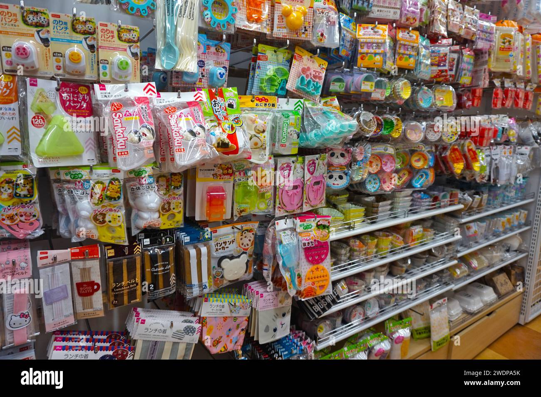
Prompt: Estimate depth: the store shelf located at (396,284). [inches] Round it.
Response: 69 in.

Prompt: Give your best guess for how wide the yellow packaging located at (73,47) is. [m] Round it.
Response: 0.11 m.

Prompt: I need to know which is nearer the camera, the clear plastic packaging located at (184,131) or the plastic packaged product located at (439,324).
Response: The clear plastic packaging.

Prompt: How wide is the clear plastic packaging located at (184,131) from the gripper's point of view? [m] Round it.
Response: 0.11 m.

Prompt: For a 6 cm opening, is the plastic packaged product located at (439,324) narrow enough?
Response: No.

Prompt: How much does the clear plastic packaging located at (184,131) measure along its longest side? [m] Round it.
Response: 0.19 m.

